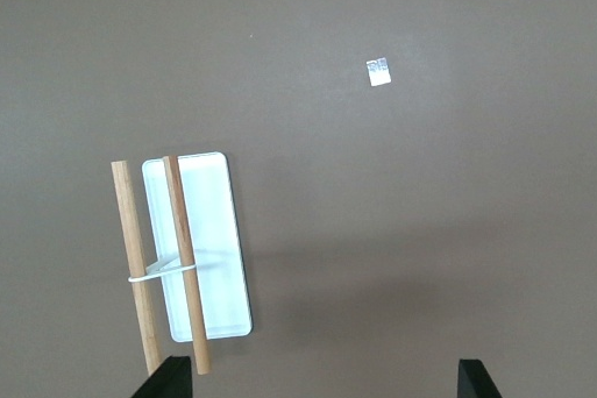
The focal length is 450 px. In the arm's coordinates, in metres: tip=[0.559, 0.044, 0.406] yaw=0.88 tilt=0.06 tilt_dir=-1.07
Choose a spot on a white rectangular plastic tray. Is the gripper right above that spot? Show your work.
White rectangular plastic tray: at (218, 250)
Where the gripper would land: (354, 200)
Error right in the image ≈ -0.174 m
Error up in the image ≈ -0.061 m
Image right, in the arm's axes = (cos(yaw), sin(yaw)) = (cos(0.88), sin(0.88)) = (0.637, 0.771)
Image up, in the arm's axes = (-sin(yaw), cos(yaw)) = (-0.771, 0.637)
Move = error right × image right + error up × image up = -0.174 × (0.637, 0.771) + (-0.061) × (-0.771, 0.637) = (-0.064, -0.173) m
Goal = tip + move = (0.559, 0.044) + (-0.064, -0.173) = (0.495, -0.129) m
Distance to move = √((-0.064)² + (-0.173)²) = 0.184 m
Lined up (within 0.02 m)? 0.184 ≥ 0.02, so no
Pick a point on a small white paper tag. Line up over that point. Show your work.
Small white paper tag: at (379, 71)
Where the gripper would land: (354, 200)
Error right in the image ≈ 0.034 m
Error up in the image ≈ 0.158 m
Image right, in the arm's axes = (cos(yaw), sin(yaw)) = (cos(0.88), sin(0.88)) = (0.637, 0.771)
Image up, in the arm's axes = (-sin(yaw), cos(yaw)) = (-0.771, 0.637)
Move = error right × image right + error up × image up = 0.034 × (0.637, 0.771) + 0.158 × (-0.771, 0.637) = (-0.100, 0.127) m
Goal = tip + move = (0.559, 0.044) + (-0.100, 0.127) = (0.459, 0.171) m
Distance to move = √((-0.100)² + 0.127²) = 0.162 m
Lined up before moving (within 0.02 m)? 0.162 ≥ 0.02, so no
